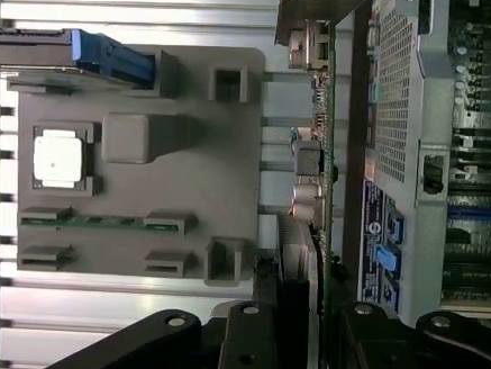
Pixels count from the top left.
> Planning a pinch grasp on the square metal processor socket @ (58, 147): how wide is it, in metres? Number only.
0.043
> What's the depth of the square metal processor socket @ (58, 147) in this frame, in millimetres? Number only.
381
